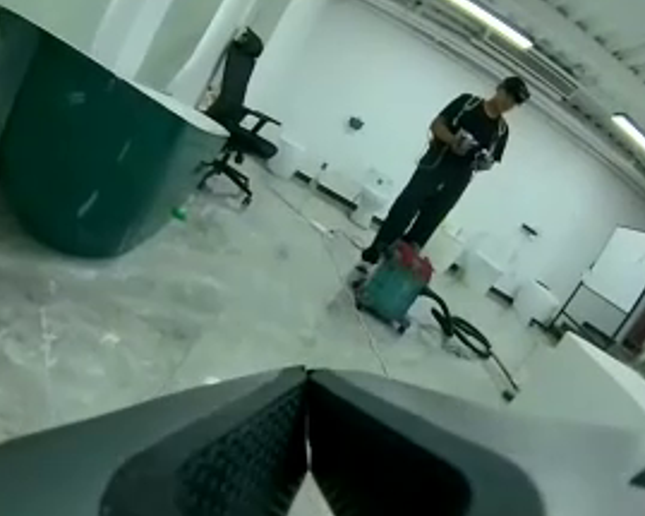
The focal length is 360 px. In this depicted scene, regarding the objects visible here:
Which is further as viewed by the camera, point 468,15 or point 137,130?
point 468,15

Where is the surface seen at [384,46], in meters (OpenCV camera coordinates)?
(0.851, -2.731, 4.202)

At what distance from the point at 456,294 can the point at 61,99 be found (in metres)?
4.060

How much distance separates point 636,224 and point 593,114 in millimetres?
1999

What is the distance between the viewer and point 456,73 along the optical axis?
4250mm

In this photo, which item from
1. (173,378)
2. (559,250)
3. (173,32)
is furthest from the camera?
(559,250)

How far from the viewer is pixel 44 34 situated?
23.20 inches

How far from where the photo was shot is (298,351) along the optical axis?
57.93 inches

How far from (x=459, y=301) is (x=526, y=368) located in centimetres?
103.8

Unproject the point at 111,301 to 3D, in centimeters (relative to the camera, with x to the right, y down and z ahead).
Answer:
(-68.3, 15.8, 108.8)

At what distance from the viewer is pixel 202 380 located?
41.45 inches

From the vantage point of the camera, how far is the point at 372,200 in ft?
14.021

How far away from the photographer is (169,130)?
918 millimetres

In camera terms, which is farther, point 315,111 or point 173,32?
point 315,111

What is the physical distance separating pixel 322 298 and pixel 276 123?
1.654m

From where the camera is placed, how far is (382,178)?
4.504 meters

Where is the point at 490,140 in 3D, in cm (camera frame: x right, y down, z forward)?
(122.5, -81.8, 240.6)

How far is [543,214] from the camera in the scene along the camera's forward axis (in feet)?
15.874

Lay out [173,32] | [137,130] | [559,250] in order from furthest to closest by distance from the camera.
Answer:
[559,250], [173,32], [137,130]

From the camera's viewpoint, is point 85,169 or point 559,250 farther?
point 559,250

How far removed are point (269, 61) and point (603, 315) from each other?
6.205 meters

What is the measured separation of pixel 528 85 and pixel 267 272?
4.208m

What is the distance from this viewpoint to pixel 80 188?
0.931 m
